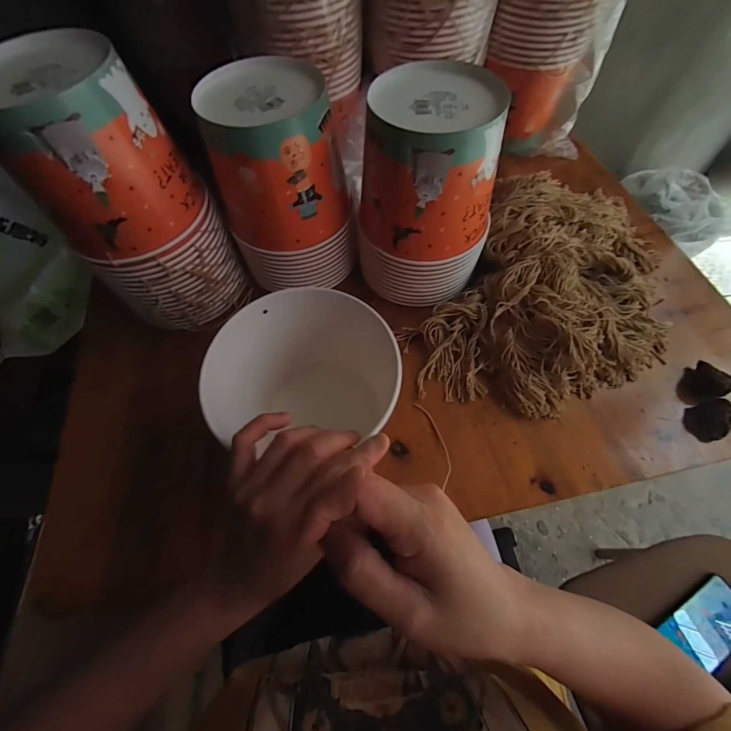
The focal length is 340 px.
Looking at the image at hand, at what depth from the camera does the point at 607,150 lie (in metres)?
0.99

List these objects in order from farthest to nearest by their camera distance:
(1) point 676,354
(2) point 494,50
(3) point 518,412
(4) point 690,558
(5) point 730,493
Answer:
(5) point 730,493 → (4) point 690,558 → (2) point 494,50 → (1) point 676,354 → (3) point 518,412

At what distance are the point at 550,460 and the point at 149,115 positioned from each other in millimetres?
518

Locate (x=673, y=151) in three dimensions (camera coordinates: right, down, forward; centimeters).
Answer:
(94.5, -65.8, 104.9)

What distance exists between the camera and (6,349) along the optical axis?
26.56 inches

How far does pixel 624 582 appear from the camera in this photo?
0.56 m

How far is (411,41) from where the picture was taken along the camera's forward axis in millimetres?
435

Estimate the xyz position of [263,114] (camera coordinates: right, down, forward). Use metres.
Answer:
(-0.098, -0.241, 0.328)

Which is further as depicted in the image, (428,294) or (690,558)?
(690,558)

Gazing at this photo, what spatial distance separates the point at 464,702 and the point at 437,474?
0.18m

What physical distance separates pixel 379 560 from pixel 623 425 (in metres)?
0.36

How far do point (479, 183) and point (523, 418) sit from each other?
254mm

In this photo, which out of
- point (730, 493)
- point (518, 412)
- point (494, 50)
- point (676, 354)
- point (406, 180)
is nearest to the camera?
point (406, 180)

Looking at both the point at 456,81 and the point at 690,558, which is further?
the point at 690,558

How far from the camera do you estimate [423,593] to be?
0.16 metres

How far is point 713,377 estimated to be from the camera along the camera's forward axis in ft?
1.26

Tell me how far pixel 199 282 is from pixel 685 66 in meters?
1.25

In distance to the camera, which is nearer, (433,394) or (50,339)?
(433,394)

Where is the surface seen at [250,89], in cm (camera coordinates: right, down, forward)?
(-11.6, -27.7, 34.4)

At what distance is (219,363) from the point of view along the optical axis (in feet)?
0.98

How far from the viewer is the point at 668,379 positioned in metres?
0.40

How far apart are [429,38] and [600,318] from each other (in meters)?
0.40

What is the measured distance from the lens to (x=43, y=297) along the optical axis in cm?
68.2
